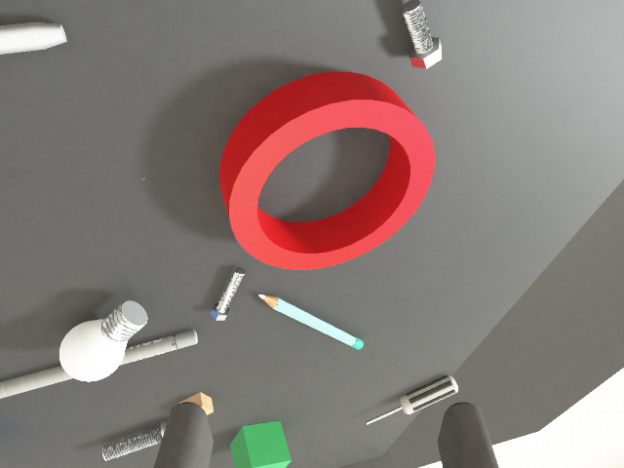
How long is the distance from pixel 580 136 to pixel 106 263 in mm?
283

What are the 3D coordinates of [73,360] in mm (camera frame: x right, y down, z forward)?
(-122, 65, 232)

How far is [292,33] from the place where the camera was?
0.17 m

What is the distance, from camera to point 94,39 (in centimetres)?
15.5

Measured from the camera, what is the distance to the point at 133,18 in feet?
0.51

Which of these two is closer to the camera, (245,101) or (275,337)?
(245,101)

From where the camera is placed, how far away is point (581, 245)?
2.32m

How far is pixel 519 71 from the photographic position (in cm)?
22.5

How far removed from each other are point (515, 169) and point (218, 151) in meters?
0.18

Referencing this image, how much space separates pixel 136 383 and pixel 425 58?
10.87 inches

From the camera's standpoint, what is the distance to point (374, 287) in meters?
0.33

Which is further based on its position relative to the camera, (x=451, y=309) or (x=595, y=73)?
(x=451, y=309)

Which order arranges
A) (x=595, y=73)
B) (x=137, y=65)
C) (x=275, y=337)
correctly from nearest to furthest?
(x=137, y=65) < (x=595, y=73) < (x=275, y=337)

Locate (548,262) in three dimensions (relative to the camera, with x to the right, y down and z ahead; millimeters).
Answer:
(201, 24, 386)

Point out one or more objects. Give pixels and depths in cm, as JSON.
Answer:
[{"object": "block", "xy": [202, 402], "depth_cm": 34.7}, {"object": "pencil", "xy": [312, 321], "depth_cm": 31.7}, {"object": "pen", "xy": [129, 356], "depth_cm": 27.7}, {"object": "bolt", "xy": [420, 36], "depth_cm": 18.3}, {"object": "bulb", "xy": [100, 342], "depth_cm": 23.4}]

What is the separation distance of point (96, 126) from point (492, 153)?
0.21 m

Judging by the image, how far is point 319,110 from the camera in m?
0.17

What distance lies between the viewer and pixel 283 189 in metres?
0.23
